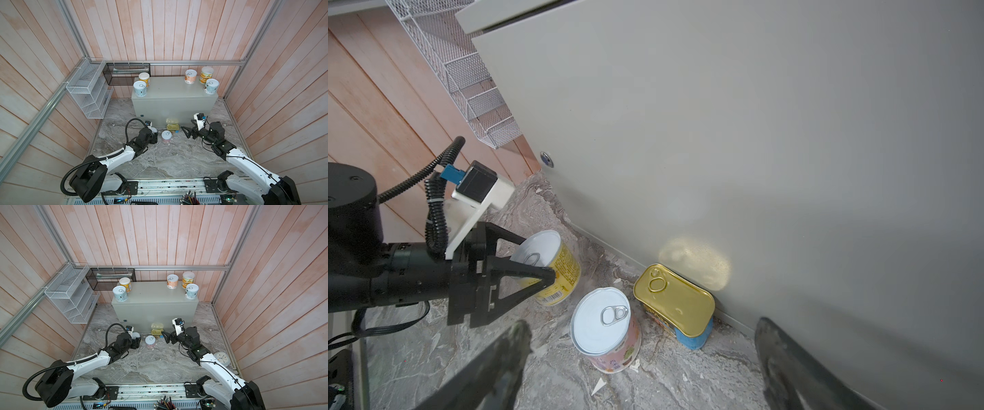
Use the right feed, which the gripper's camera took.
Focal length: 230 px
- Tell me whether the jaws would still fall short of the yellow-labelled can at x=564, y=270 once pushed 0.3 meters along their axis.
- No.
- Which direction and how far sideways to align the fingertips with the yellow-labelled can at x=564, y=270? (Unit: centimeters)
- The arm's lateral step to align the jaws with the yellow-labelled can at x=564, y=270 is 9.6 centimeters to the left.
